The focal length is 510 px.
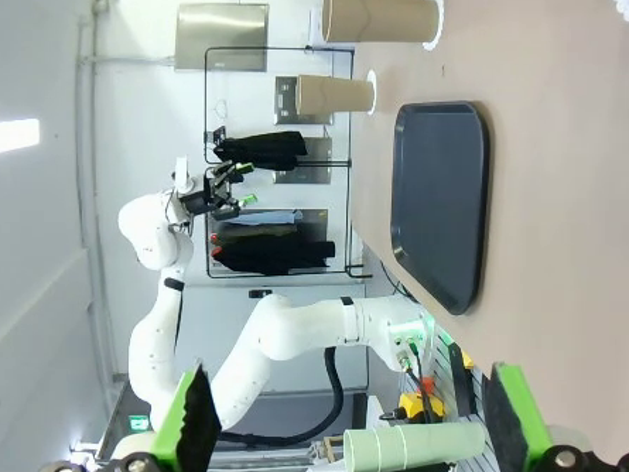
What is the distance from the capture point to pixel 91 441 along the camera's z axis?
153.67 inches

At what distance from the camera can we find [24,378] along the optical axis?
2702 millimetres

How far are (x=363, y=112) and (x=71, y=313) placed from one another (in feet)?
11.102

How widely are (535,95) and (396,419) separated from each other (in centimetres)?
91.4

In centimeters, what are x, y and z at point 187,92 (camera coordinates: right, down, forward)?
(-109.5, -122.3, 416.0)

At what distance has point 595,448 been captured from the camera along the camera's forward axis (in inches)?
13.61

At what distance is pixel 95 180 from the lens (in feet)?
13.639

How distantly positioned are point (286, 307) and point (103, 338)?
3852mm

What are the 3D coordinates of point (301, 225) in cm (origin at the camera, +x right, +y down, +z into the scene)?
(-11.0, -9.0, 436.5)

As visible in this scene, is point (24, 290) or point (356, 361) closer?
point (24, 290)

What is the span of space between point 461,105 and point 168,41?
4.033 m

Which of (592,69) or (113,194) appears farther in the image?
(113,194)

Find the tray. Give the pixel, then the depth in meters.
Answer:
(443, 195), 0.678 meters

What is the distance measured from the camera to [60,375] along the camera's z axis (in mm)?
3365

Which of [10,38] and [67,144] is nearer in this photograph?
[10,38]

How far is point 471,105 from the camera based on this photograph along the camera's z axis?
553 mm

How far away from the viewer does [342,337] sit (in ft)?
3.709

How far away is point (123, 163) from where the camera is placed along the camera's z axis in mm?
4178
